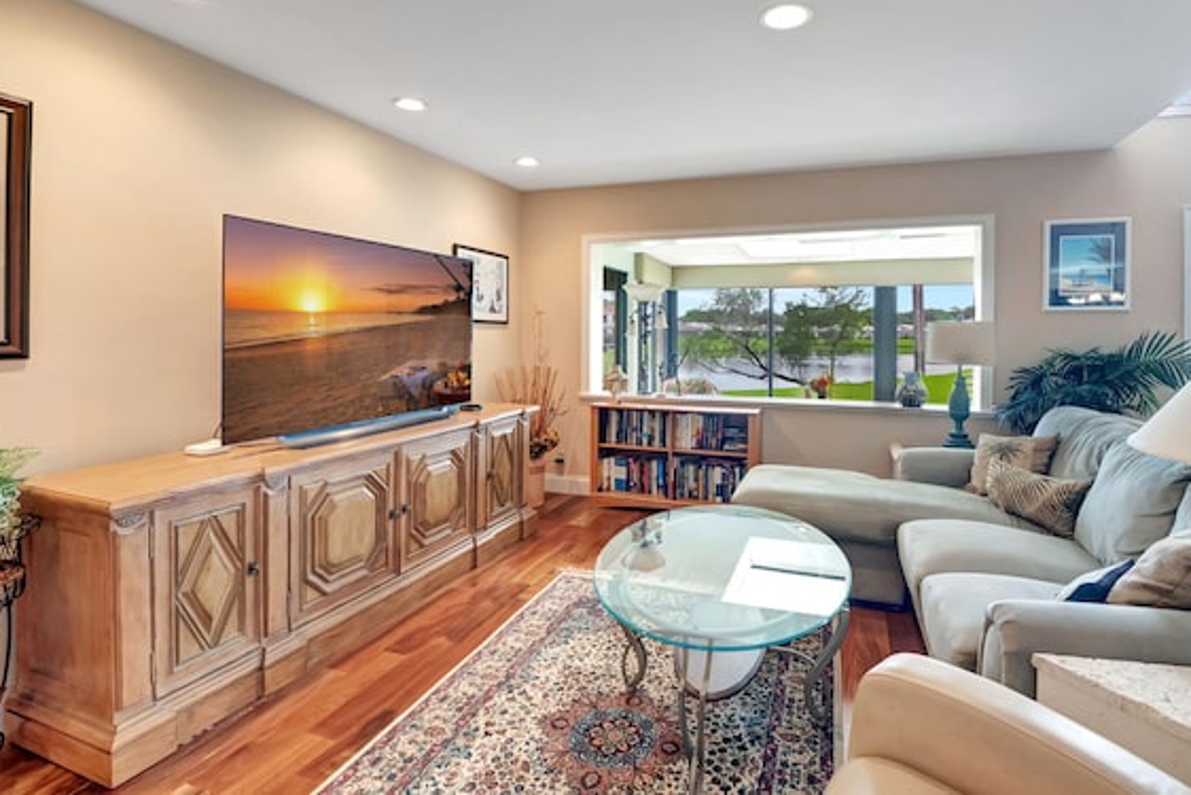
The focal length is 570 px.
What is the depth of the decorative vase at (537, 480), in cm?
399.0
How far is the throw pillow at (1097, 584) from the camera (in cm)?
154.9
